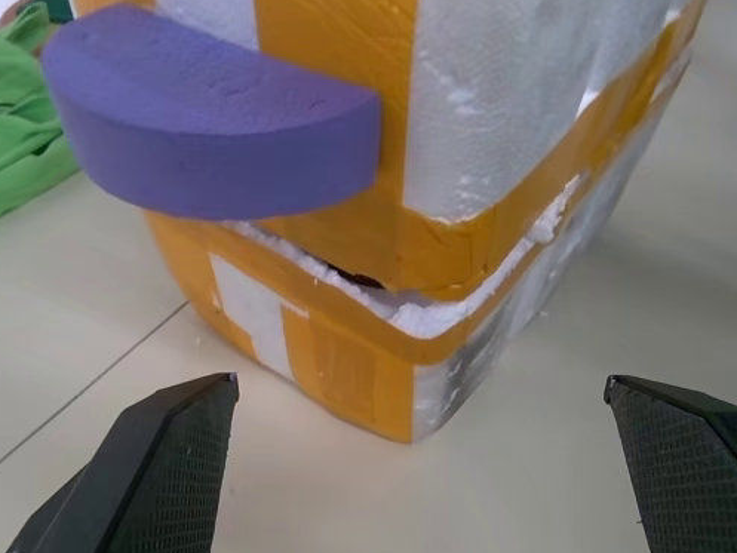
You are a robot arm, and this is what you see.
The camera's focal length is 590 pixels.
Operator: I'm curious how long the purple foam handle is. [cm]
Robot: 8 centimeters
Operator: How far away does the purple foam handle sit from the point where this was shot, in cm?
Robot: 12 centimeters
